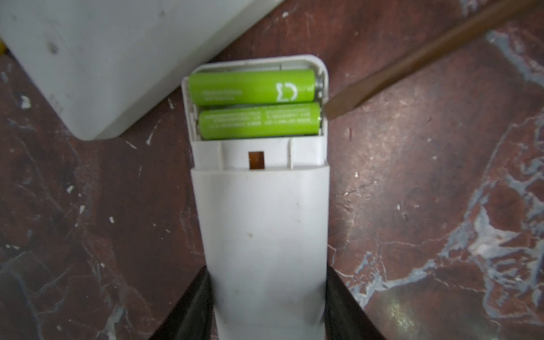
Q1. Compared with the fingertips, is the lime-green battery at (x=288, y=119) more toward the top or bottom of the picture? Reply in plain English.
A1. The lime-green battery at (x=288, y=119) is nearer the top of the picture than the fingertips.

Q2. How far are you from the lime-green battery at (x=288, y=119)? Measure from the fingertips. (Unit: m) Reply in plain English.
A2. Distance from the claw tips to the lime-green battery at (x=288, y=119) is estimated at 0.073 metres.

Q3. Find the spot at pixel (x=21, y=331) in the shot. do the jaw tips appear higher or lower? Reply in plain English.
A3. In the shot, the jaw tips appear higher than the spot at pixel (x=21, y=331).

